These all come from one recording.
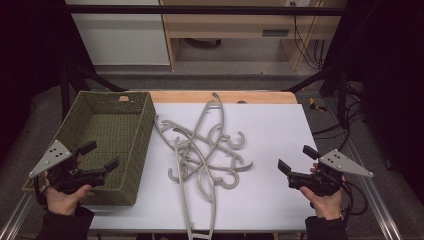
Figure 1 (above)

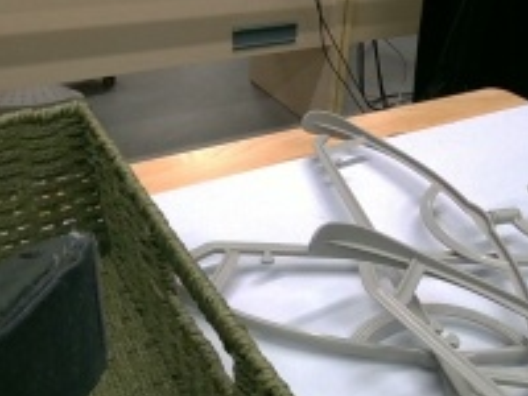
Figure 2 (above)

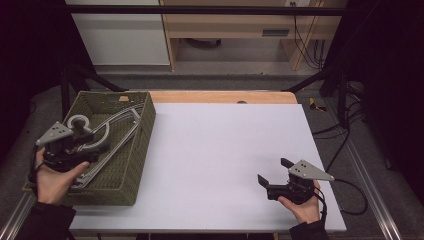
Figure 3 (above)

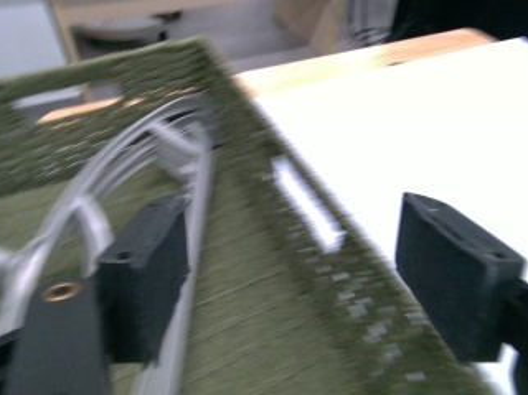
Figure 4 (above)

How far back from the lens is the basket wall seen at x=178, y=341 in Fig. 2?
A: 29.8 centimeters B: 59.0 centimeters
A
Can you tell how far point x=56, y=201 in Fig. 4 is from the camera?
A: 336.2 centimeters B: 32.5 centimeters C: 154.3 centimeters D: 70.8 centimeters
B
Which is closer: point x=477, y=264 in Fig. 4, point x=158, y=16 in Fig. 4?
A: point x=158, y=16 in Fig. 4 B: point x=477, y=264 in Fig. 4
B
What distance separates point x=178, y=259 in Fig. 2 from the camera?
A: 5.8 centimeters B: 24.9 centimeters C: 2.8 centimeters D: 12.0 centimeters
B
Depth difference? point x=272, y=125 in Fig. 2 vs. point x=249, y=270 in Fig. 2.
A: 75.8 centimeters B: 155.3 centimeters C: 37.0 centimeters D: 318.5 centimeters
B
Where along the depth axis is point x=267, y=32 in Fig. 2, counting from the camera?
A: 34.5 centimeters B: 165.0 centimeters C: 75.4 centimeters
B
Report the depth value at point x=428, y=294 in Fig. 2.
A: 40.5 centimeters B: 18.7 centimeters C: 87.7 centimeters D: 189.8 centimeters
A
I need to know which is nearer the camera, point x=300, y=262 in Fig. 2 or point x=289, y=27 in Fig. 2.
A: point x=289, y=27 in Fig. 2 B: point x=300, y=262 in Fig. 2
B
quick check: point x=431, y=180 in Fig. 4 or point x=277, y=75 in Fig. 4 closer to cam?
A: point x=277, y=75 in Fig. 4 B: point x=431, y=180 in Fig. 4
B
